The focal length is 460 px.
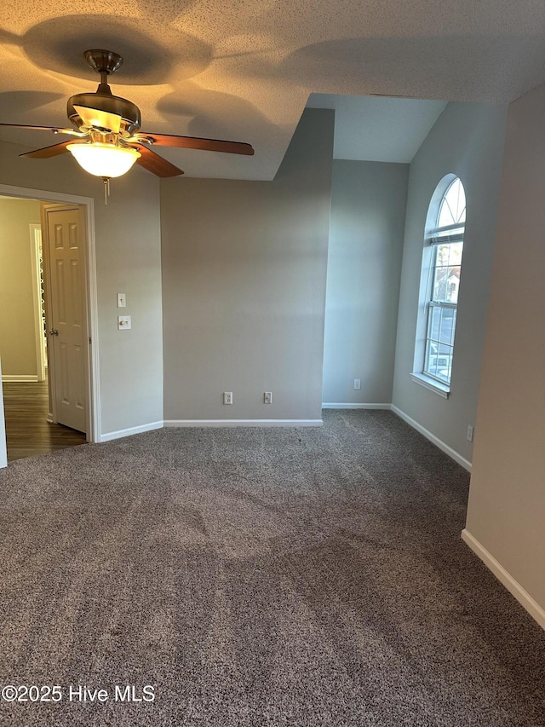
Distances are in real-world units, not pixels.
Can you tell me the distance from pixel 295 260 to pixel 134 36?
9.45 feet

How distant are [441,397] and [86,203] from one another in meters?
3.66

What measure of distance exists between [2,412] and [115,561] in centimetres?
180

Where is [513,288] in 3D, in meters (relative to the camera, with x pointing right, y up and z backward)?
(1.22, 0.38, -2.31)

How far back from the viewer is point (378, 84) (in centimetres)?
223

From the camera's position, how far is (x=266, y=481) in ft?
11.6

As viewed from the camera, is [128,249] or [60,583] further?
[128,249]

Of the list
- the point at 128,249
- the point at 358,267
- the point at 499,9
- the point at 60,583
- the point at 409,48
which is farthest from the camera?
the point at 358,267

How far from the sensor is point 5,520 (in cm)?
289

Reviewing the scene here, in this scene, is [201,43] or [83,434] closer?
[201,43]

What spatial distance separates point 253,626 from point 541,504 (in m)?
1.43

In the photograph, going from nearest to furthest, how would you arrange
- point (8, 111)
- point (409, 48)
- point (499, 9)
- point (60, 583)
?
point (499, 9)
point (409, 48)
point (60, 583)
point (8, 111)

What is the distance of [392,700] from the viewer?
1699mm

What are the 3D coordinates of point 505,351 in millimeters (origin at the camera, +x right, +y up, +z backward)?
(1213, 62, -2379)

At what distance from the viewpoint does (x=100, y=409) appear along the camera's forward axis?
14.1 ft

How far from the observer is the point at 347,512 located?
3.07 m

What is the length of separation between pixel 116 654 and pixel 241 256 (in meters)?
3.56

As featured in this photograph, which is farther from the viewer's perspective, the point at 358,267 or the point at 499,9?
the point at 358,267

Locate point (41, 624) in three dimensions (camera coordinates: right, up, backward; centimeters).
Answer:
(-102, -115, -202)

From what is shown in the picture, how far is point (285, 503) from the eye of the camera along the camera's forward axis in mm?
3189

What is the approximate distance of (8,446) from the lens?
4.20 meters

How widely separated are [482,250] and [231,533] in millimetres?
2866

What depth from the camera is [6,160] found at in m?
3.46
